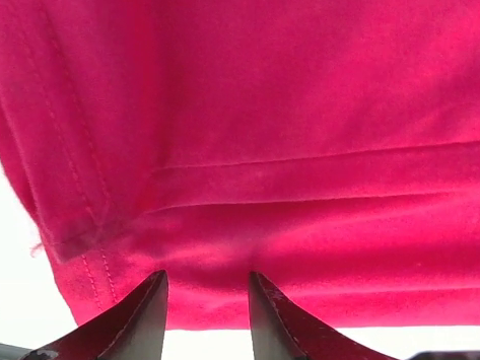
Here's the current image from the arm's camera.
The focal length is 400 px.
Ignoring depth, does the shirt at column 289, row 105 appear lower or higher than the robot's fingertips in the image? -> higher
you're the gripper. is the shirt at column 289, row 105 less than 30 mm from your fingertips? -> no
